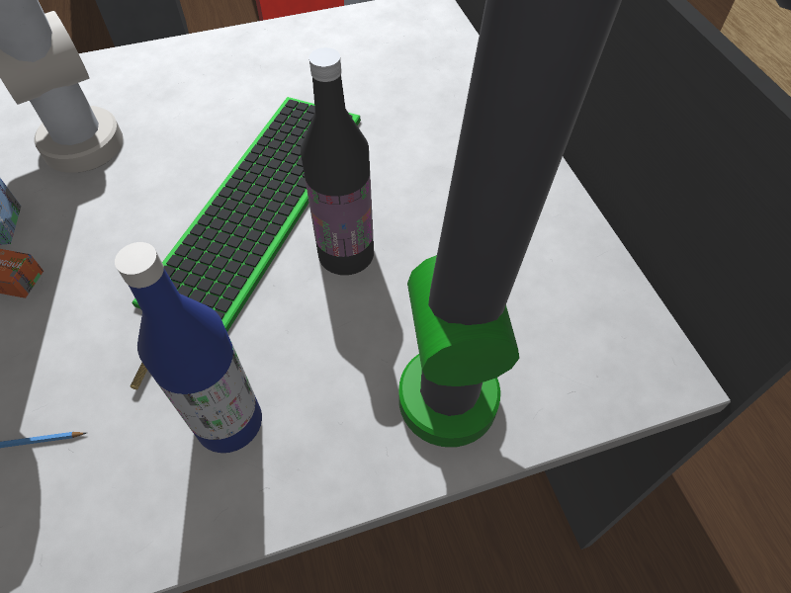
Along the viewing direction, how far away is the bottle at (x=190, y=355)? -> 0.518 m
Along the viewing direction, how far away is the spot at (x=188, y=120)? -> 0.991 m
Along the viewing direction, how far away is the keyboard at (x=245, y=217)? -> 0.850 m
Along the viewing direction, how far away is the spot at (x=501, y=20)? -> 0.305 m
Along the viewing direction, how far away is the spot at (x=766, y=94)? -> 0.557 m
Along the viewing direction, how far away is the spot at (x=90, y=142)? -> 0.910 m
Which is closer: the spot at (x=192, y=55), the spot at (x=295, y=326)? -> the spot at (x=295, y=326)
